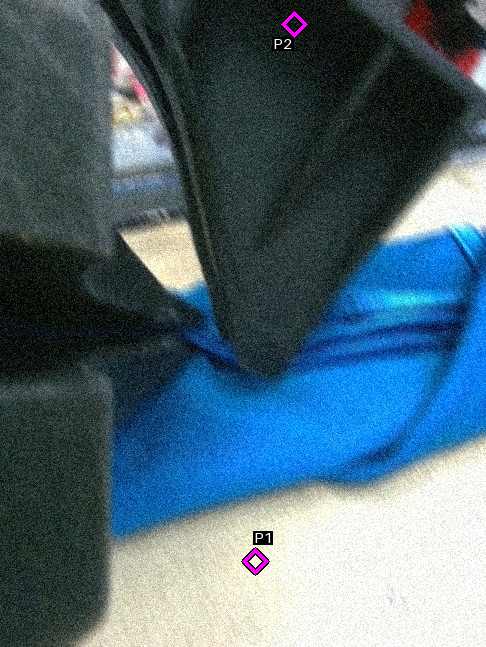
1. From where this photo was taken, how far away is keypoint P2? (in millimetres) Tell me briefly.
Estimated at 93 millimetres.
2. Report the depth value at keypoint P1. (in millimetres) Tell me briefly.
That's 92 millimetres.
